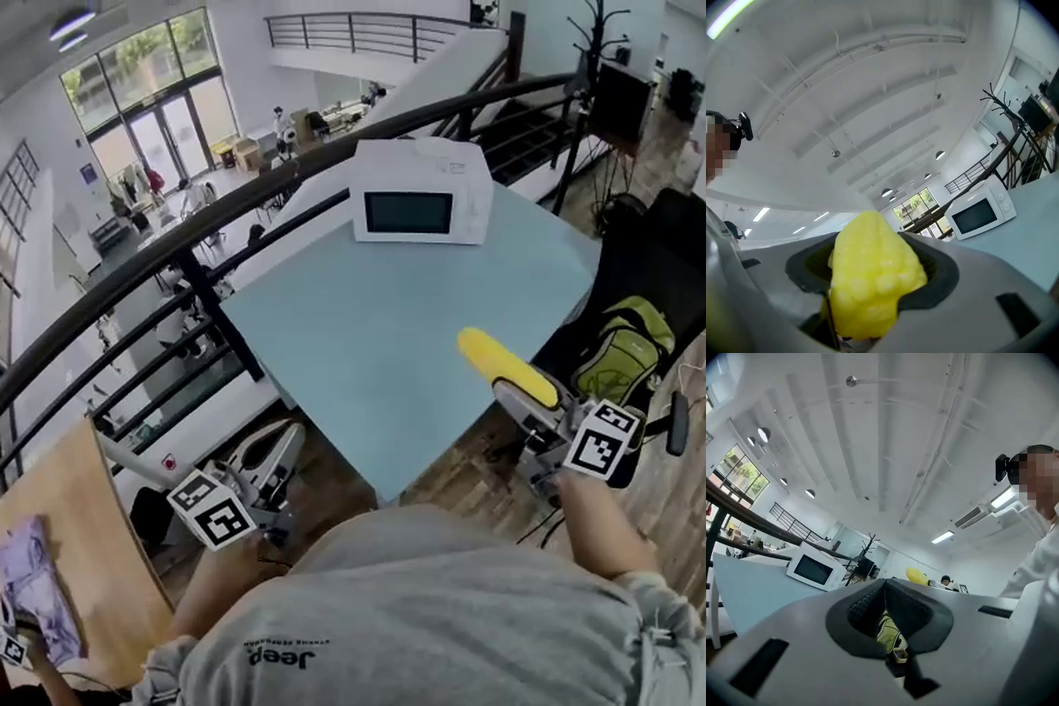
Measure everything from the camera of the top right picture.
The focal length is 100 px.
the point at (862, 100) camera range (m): 2.11
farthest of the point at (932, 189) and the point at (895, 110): point at (932, 189)
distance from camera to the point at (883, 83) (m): 1.93
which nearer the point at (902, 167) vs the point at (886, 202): point at (902, 167)
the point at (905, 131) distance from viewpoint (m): 3.98
